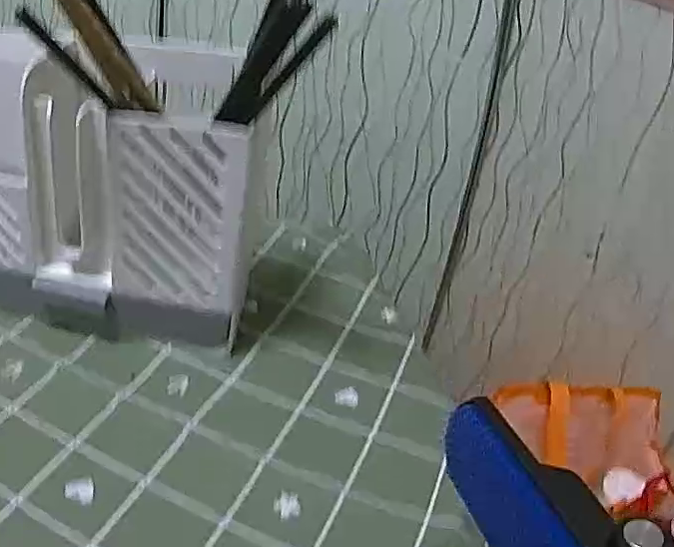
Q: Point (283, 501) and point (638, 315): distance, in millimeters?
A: 620
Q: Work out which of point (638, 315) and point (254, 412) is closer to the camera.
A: point (254, 412)
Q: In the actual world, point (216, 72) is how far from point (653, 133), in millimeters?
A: 531
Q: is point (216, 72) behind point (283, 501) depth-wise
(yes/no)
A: Yes.
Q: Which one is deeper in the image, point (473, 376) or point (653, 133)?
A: point (473, 376)
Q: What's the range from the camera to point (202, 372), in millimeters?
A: 387
